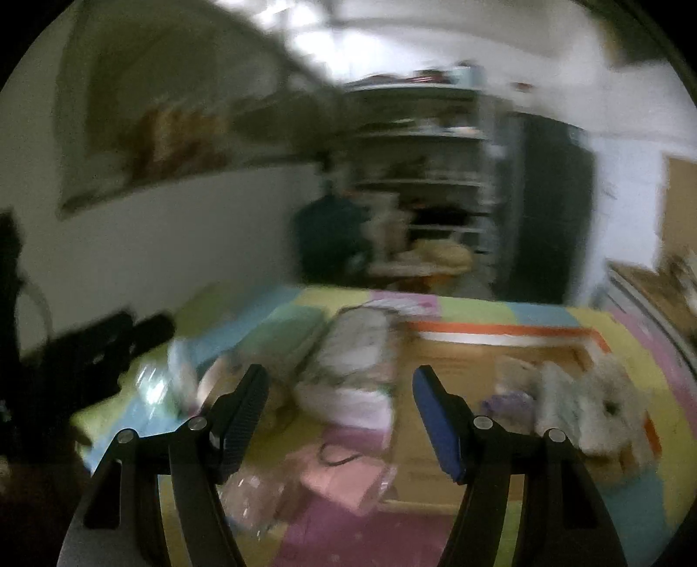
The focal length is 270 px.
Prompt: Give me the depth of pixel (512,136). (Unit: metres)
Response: roughly 1.325m

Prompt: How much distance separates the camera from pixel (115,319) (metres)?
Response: roughly 0.165m

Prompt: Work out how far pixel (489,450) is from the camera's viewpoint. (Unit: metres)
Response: roughly 0.061m

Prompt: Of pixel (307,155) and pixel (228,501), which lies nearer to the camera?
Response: pixel (228,501)

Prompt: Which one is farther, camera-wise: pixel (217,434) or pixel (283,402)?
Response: pixel (283,402)

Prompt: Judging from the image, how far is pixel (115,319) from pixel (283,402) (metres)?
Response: roughly 0.176m

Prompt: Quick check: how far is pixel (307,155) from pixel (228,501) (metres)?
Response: roughly 1.501m

